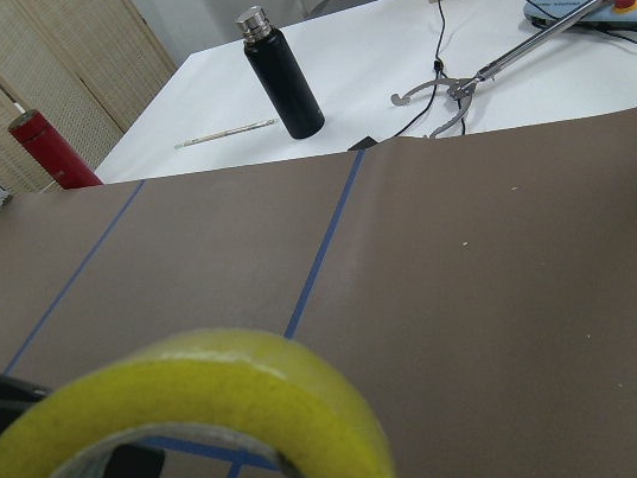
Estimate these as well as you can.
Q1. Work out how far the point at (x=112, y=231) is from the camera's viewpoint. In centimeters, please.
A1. Its depth is about 83.5 cm.

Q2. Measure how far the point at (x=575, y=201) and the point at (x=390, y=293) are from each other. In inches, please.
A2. Estimated: 7.5 in.

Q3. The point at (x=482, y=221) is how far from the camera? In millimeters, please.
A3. About 534 mm.

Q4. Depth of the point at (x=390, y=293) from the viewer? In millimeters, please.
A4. Depth: 522 mm.

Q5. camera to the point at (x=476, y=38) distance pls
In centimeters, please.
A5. Its depth is about 97.2 cm.

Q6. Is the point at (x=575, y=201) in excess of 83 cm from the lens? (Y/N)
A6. N

